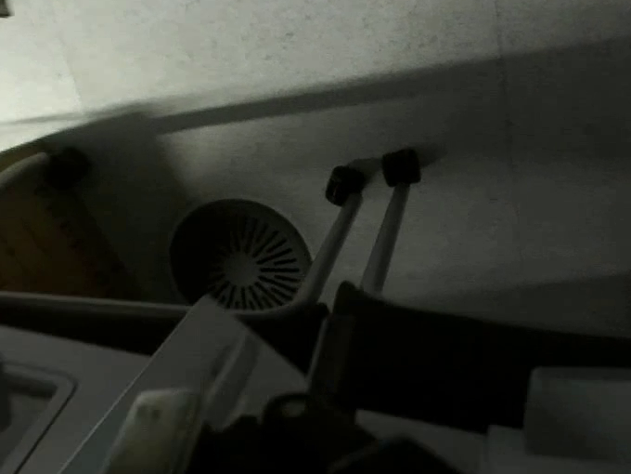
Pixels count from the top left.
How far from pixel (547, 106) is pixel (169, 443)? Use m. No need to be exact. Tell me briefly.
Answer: In the real scene, pixel (169, 443) and pixel (547, 106) are separated by 0.91 meters, point to point.
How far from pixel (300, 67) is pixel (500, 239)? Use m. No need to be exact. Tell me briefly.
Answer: In the real scene, pixel (500, 239) and pixel (300, 67) are separated by 0.39 meters, point to point.
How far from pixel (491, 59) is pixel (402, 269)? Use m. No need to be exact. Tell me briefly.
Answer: In the real scene, pixel (402, 269) and pixel (491, 59) are separated by 0.35 meters, point to point.
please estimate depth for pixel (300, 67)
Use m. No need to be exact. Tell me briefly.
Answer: In camera coordinates, pixel (300, 67) has a depth of 1.00 meters.
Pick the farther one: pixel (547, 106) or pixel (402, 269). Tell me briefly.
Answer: Seen from the camera, of pixel (547, 106) and pixel (402, 269) the further one is pixel (402, 269).
